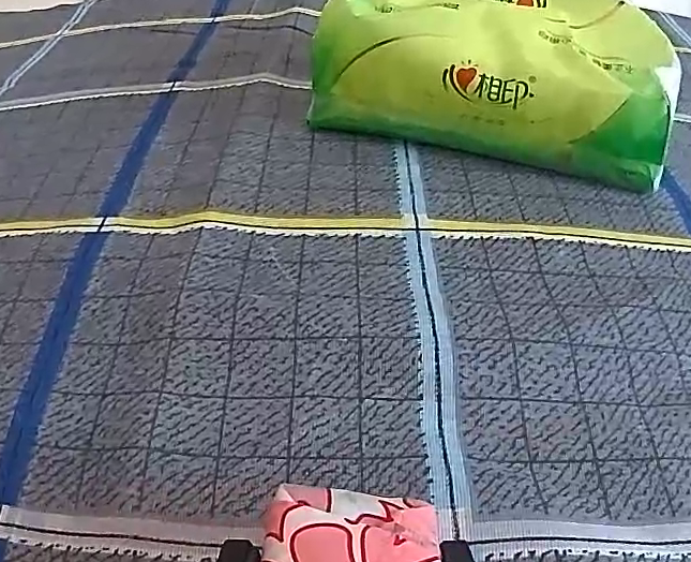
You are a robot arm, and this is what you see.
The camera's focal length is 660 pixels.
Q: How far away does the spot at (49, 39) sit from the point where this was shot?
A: 37.6 centimetres
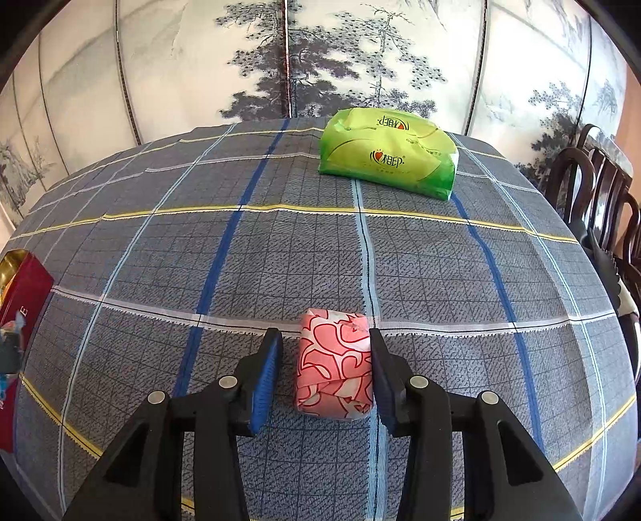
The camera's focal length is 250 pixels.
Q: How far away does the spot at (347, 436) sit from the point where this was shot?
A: 9.7 centimetres
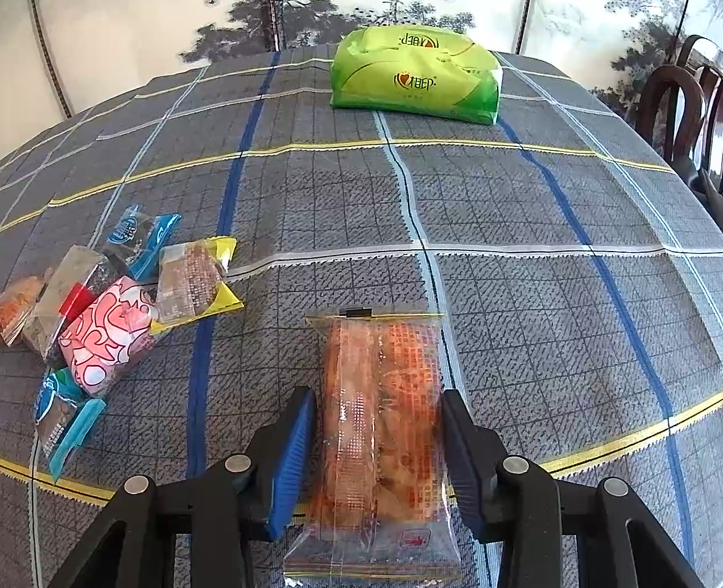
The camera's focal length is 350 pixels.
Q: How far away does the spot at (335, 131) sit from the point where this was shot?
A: 24.0 centimetres
